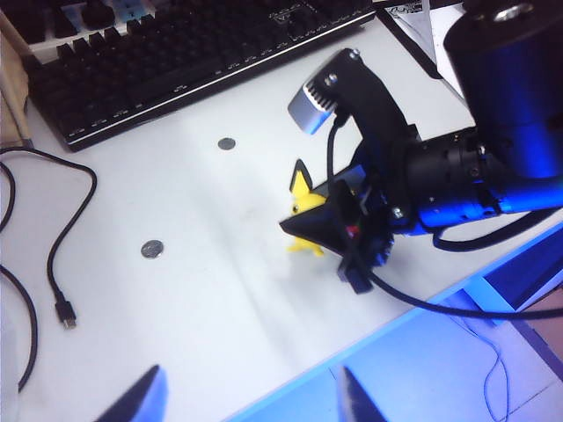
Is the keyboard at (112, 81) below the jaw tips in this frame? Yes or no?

No

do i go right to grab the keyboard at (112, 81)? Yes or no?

No

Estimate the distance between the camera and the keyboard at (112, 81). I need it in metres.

0.428

